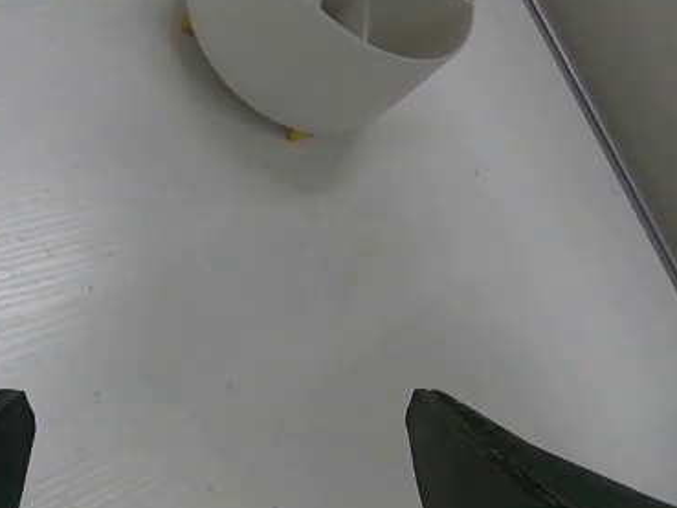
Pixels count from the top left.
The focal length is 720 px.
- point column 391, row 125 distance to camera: 50.1 centimetres.
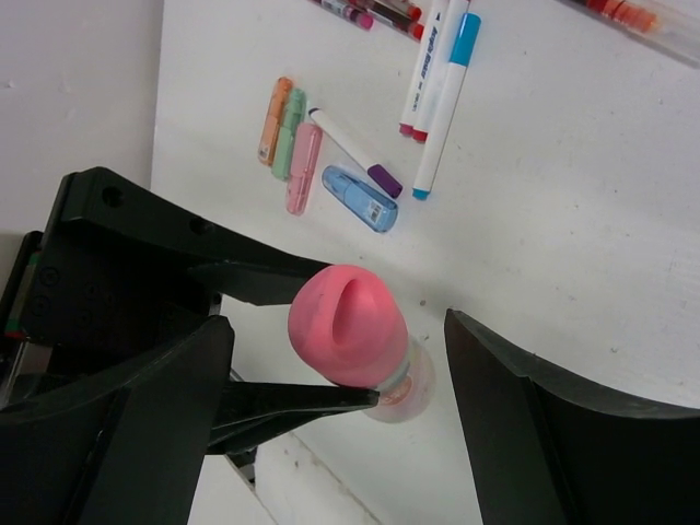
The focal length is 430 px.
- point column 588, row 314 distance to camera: 24.6 centimetres.
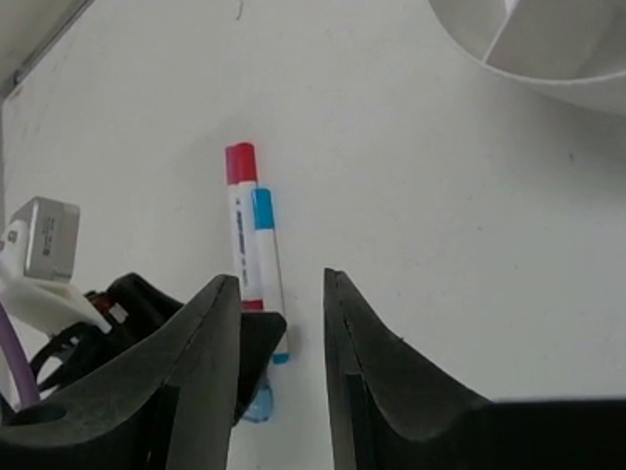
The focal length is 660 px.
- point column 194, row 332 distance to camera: 10.6 centimetres.
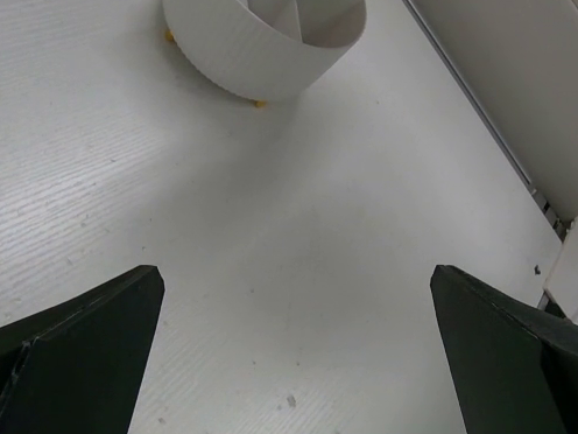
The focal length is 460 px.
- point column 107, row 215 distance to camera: 29.9 centimetres.
